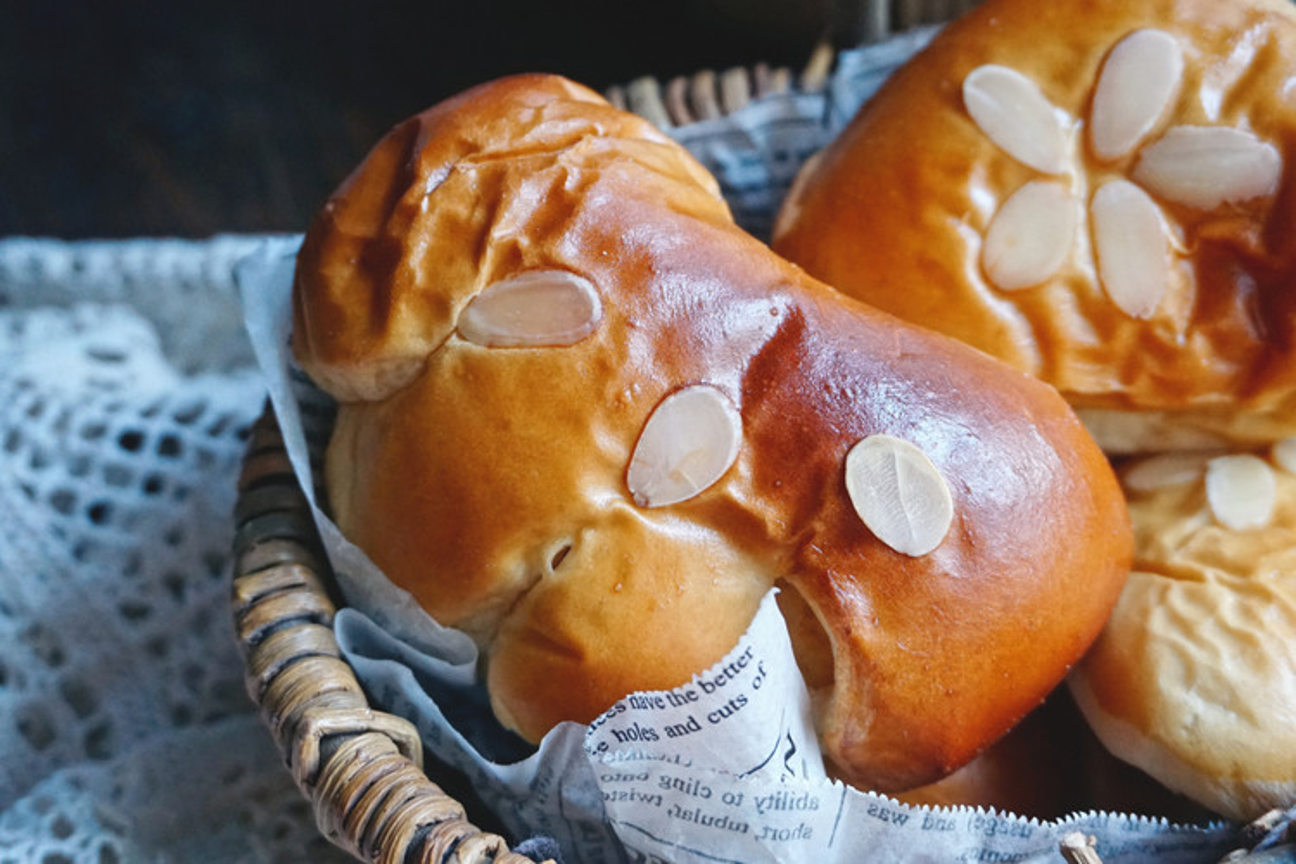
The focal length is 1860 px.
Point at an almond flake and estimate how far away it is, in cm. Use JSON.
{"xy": [1208, 166], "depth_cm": 29.2}
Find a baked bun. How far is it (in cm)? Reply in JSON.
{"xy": [681, 443], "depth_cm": 25.8}
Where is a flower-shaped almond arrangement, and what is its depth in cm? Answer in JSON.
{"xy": [1115, 197], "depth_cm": 29.6}
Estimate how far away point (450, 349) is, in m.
0.264
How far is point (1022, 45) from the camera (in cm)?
30.6
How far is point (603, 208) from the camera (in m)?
0.269
